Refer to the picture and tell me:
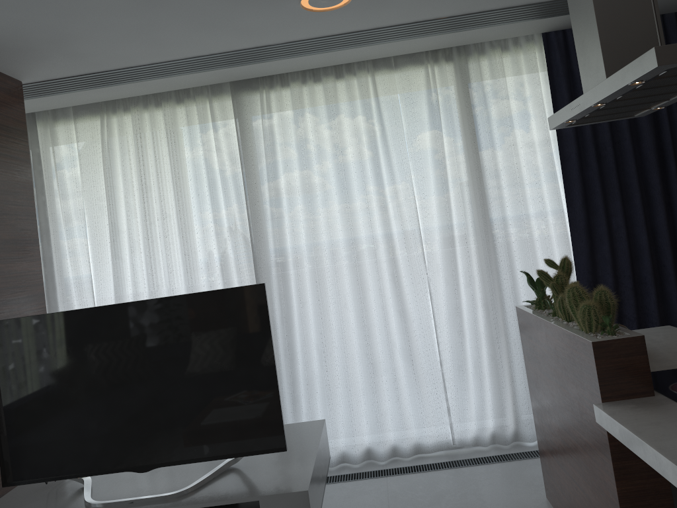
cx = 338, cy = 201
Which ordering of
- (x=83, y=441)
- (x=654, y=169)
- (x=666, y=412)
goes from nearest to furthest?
(x=666, y=412)
(x=83, y=441)
(x=654, y=169)

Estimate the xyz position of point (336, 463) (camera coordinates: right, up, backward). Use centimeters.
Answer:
(-1, -166, -371)

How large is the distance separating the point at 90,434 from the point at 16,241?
111cm

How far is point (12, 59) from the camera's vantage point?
2.93m

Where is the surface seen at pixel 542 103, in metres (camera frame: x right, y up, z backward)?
(1.31, 0.63, -3.74)

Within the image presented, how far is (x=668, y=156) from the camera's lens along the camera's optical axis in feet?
12.0

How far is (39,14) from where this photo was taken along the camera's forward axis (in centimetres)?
249

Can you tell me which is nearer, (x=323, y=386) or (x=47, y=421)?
(x=47, y=421)

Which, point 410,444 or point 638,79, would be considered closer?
point 638,79

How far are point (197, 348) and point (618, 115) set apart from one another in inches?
83.7

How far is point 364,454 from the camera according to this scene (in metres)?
3.72

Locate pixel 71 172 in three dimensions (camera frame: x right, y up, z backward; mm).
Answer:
(-1798, 195, -3936)

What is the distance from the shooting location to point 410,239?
3787 mm

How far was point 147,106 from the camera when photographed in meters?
3.98

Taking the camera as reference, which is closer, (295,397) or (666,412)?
(666,412)

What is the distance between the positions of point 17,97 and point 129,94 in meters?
0.73

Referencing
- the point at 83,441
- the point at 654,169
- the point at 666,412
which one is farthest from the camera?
the point at 654,169

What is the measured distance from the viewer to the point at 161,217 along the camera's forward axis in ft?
12.8

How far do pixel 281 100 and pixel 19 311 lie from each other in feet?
6.46

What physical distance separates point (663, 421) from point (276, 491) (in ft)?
4.55

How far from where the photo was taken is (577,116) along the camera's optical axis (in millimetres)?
2479

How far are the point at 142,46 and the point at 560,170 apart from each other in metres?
2.63

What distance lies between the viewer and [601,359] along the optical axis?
1971 millimetres
